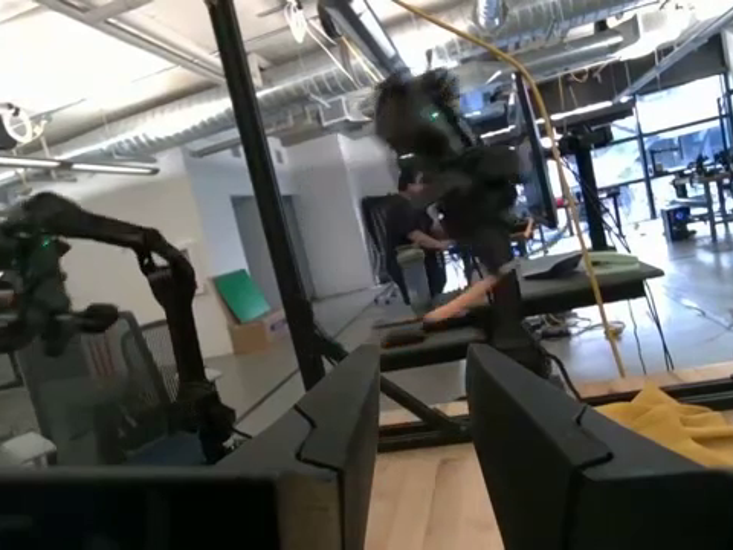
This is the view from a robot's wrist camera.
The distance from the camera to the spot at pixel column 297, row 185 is 562.0 centimeters.
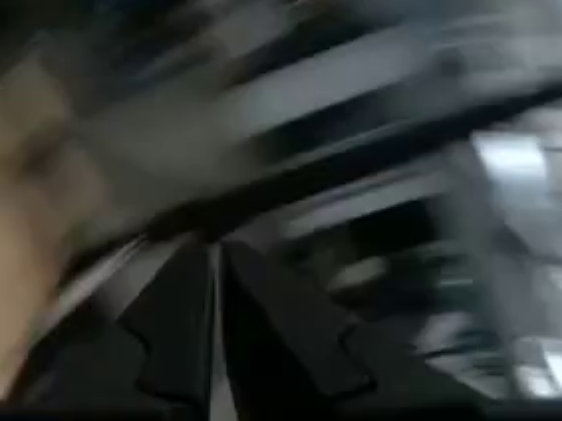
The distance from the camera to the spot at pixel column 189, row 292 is 8.3 centimeters.
